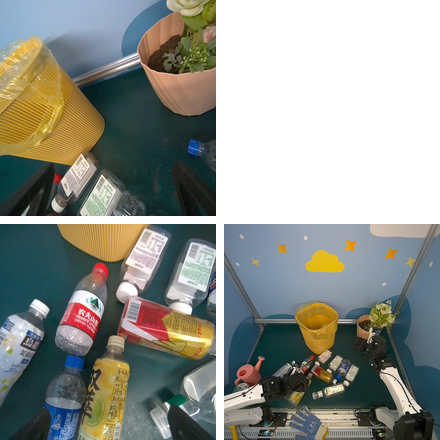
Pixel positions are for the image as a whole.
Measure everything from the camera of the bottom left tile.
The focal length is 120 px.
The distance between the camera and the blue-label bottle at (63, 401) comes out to 17 cm.
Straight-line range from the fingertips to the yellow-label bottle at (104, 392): 7 cm.
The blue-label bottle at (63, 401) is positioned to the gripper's left.
